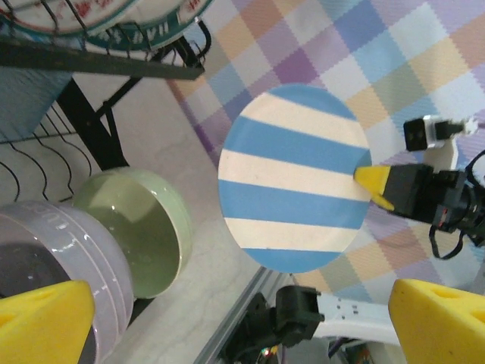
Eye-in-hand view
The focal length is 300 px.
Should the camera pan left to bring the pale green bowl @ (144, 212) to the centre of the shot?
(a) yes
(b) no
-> a
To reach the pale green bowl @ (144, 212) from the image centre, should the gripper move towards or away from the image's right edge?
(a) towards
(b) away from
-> b
